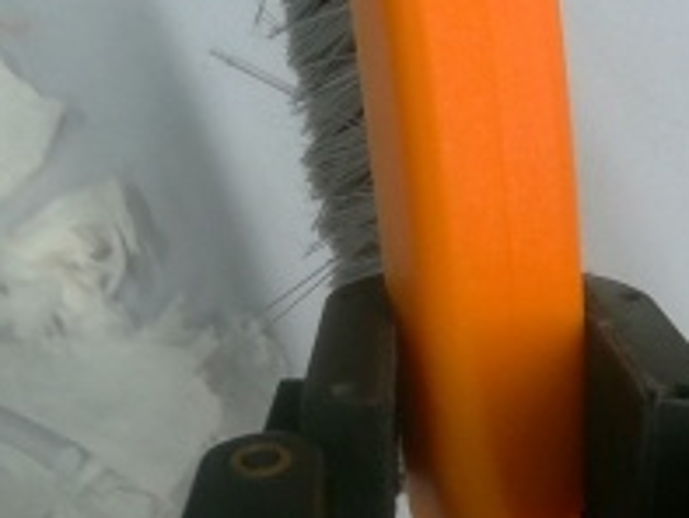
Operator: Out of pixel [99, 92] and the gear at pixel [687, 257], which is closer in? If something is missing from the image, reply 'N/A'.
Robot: N/A
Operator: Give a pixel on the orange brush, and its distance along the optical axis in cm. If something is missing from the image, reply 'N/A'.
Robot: [470, 141], 8.4 cm
